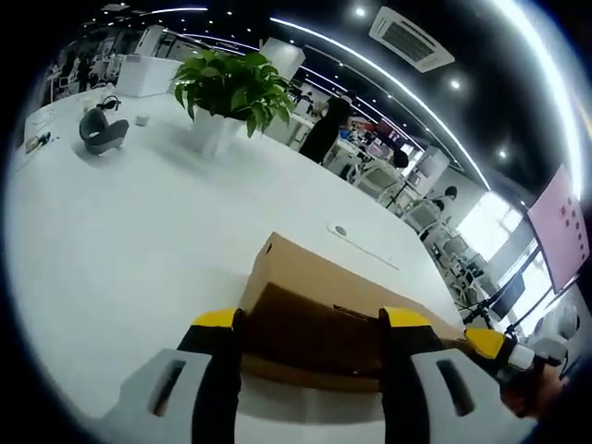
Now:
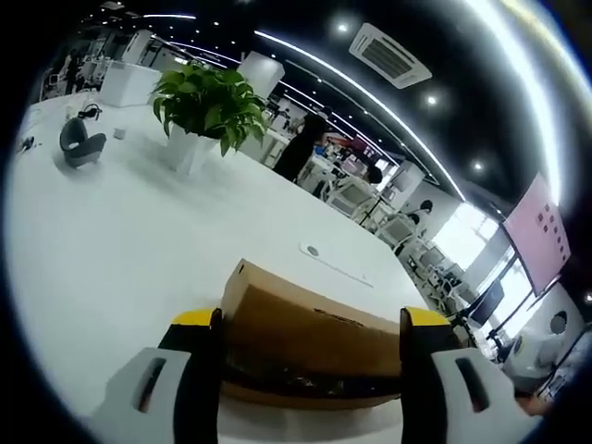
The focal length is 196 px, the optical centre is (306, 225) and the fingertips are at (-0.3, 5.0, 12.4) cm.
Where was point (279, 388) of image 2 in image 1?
[300, 367]
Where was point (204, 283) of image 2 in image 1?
[232, 260]
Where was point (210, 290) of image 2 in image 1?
[239, 266]
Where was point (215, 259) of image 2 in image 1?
[243, 236]
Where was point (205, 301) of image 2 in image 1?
[233, 277]
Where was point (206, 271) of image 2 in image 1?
[234, 248]
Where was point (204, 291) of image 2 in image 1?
[233, 268]
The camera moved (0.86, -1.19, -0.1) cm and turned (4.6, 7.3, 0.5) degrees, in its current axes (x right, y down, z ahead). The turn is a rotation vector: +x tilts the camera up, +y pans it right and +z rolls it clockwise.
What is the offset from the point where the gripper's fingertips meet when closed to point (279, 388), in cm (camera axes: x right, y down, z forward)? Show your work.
In image 1: (300, 367)
Lens distortion: too large to triangulate
Depth ~ 13.4 cm
Right of the camera ~ -2.6 cm
Down from the camera ~ 15.3 cm
Offset = (right, down, depth) - fingertips = (-2.6, 15.3, 13.4) - (-0.3, 5.0, 12.4) = (-2.3, 10.3, 1.0) cm
Would closing now pinch that exact spot? no
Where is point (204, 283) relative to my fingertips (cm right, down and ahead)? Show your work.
In image 1: (232, 260)
Lens distortion: too large to triangulate
Depth ~ 26.5 cm
Right of the camera ~ -15.9 cm
Down from the camera ~ 9.1 cm
Offset = (right, down, depth) - fingertips = (-15.9, 9.1, 26.5) - (-0.3, 5.0, 12.4) = (-15.6, 4.1, 14.1) cm
Would closing now pinch that exact spot? no
